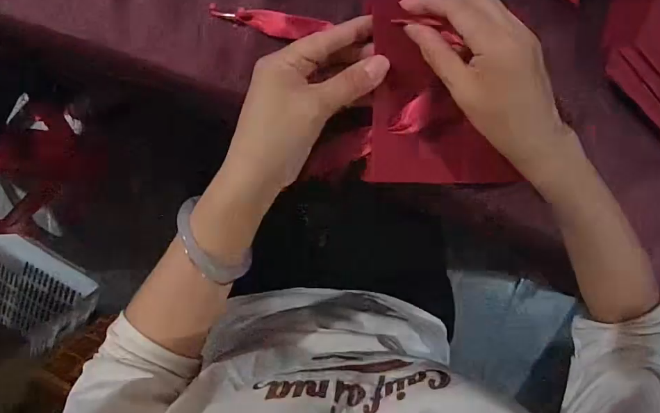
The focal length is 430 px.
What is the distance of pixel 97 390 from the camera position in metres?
0.252

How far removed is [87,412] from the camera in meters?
0.212

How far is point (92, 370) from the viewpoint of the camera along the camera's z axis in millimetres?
273

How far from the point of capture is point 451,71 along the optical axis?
0.247m

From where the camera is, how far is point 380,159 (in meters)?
0.294

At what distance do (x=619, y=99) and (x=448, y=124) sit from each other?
0.196 metres

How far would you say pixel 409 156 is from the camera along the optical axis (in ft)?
0.979

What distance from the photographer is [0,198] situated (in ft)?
3.325

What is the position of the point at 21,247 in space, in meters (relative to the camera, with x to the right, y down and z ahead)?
(-0.878, 0.121, 0.987)

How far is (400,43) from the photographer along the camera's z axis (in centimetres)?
27.2

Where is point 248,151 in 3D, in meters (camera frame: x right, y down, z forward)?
(-0.050, -0.034, 0.258)

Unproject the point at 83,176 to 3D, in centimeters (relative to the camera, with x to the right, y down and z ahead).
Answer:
(-64.9, -7.9, 99.2)

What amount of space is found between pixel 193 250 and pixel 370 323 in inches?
9.61

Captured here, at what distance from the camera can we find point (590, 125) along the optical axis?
32.8 centimetres
